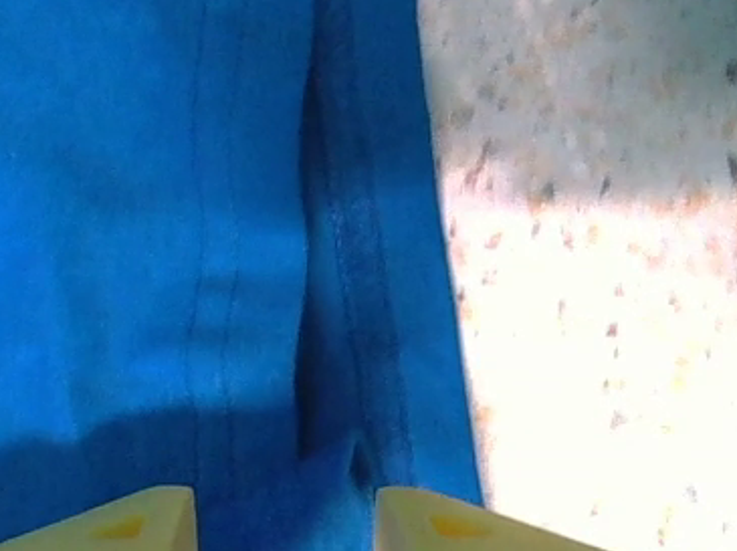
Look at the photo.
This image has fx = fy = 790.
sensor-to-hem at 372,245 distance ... 13.0 cm.
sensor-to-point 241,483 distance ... 13.7 cm.
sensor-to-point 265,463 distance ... 13.6 cm.
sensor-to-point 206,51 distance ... 12.3 cm.
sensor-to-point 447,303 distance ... 13.3 cm.
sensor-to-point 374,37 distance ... 12.5 cm.
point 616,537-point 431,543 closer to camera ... Point 431,543.
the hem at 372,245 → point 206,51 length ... 4.1 cm.
